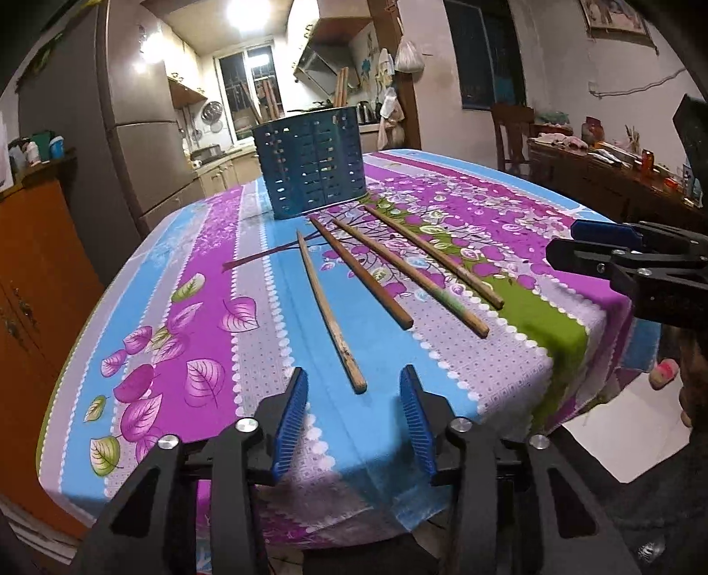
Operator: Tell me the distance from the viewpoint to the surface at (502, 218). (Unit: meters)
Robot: 0.289 meters
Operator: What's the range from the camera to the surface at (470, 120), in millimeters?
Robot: 1500 millimeters
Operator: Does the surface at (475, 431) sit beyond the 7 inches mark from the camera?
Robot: no
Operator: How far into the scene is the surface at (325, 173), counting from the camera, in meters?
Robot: 0.356 meters
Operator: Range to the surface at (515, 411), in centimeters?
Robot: 12.2 centimeters
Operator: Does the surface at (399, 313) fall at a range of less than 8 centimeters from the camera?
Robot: no
